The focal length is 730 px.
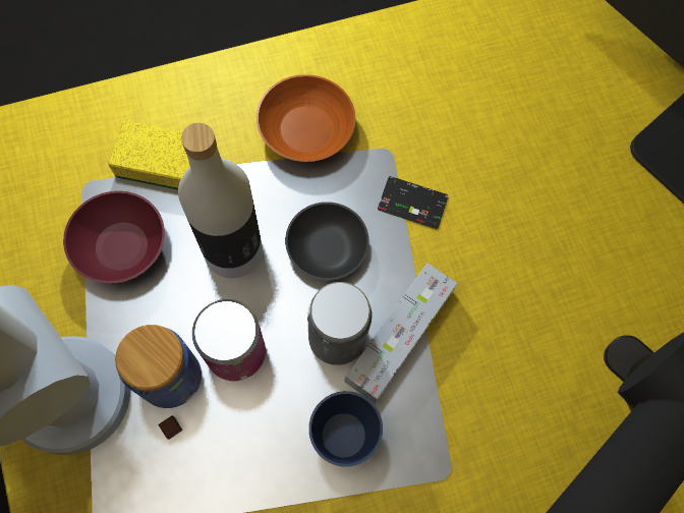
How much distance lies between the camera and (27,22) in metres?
1.921

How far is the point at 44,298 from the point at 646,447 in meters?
0.739

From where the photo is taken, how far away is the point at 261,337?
835mm

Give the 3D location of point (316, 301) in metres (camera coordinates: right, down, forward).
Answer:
(-0.028, 0.050, 0.803)

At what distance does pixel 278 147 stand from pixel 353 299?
11.29 inches

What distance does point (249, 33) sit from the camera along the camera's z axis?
76.17 inches

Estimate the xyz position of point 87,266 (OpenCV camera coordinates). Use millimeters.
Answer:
(-318, 12, 923)

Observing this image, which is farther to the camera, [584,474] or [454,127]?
[454,127]

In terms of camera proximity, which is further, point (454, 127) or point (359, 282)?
point (454, 127)

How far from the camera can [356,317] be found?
79.8 cm

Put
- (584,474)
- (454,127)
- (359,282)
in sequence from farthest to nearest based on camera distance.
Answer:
(454,127), (359,282), (584,474)

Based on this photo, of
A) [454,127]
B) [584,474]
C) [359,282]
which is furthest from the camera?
[454,127]

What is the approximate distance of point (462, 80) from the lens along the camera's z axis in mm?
1056

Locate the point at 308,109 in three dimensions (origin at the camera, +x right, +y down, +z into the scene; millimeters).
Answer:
(-46, -206, 1025)

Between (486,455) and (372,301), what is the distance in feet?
0.770

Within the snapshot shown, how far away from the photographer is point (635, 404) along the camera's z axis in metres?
0.501

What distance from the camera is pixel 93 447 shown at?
86.0 cm

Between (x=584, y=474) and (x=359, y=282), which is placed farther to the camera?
(x=359, y=282)

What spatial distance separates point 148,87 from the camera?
1035 millimetres

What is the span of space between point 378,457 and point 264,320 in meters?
0.220

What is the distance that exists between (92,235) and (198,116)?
220 millimetres

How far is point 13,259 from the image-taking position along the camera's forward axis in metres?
0.944

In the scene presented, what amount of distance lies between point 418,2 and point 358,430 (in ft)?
2.096
